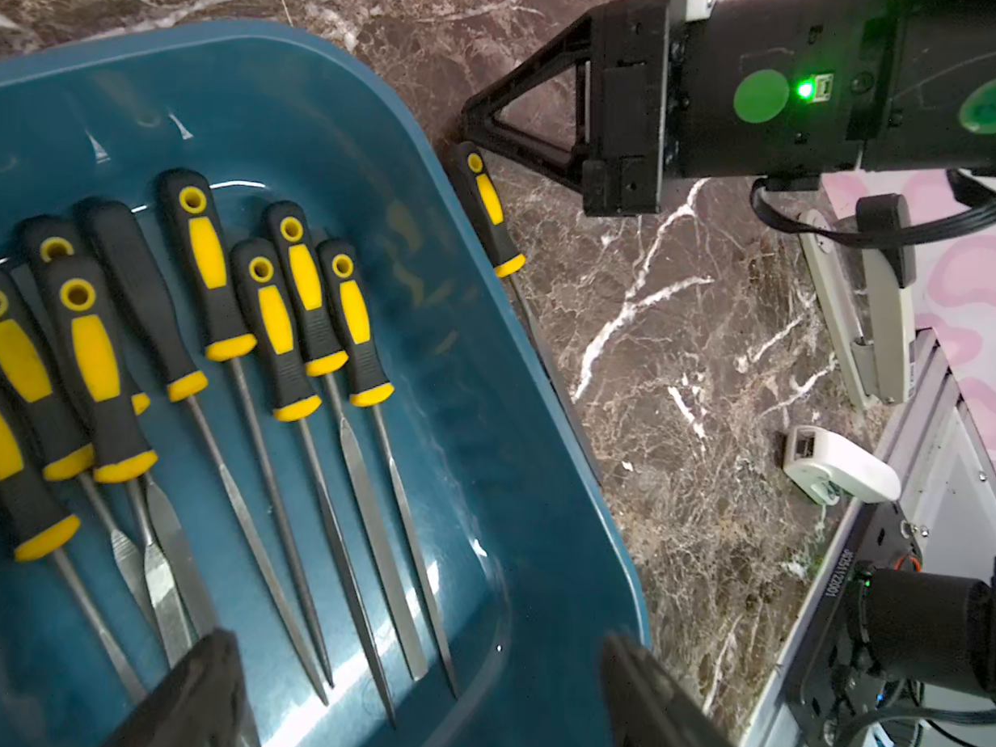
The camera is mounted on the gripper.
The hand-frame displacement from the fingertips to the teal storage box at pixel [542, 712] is 45mm to the right, 108mm down and 58mm forward.
